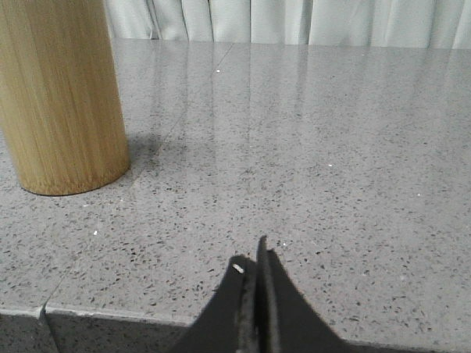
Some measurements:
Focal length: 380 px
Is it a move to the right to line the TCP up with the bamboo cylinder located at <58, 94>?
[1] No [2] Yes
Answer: 1
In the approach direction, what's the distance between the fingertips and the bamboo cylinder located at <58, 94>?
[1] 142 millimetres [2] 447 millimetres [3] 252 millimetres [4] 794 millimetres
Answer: 1
